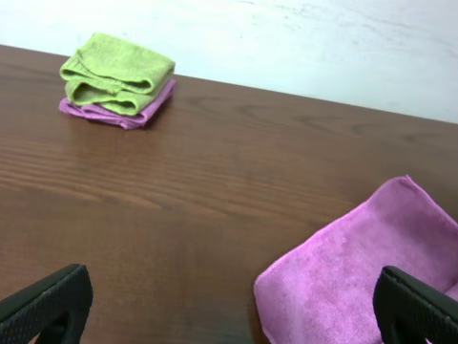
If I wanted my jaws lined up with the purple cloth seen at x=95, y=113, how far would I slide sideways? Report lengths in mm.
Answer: Just about 178mm to the left.
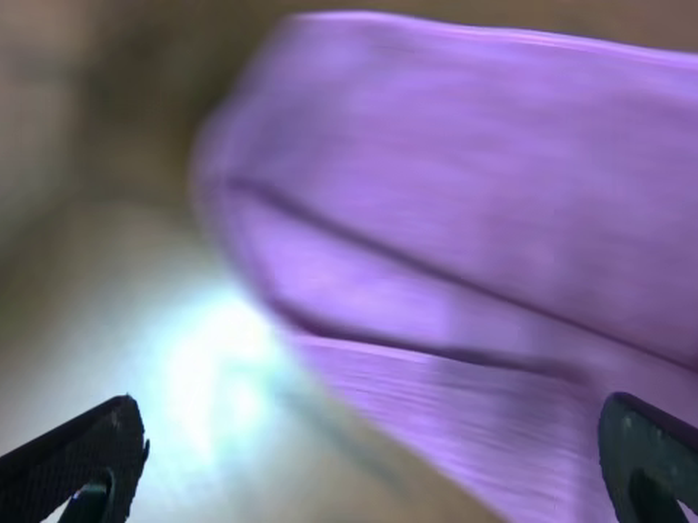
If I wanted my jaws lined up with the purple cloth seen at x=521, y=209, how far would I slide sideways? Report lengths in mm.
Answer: Just about 67mm to the right.
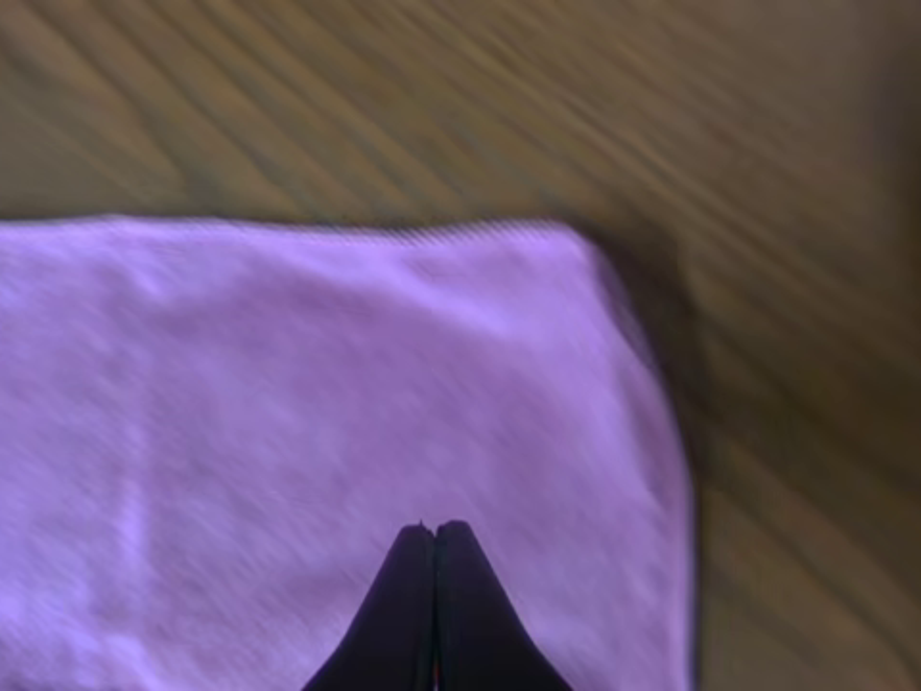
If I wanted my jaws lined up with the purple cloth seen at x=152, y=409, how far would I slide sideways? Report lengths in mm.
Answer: Just about 89mm to the left.
